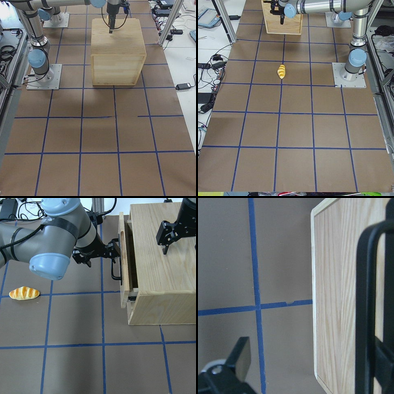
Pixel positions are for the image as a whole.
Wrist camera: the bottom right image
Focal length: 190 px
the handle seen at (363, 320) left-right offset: right 3.6 cm
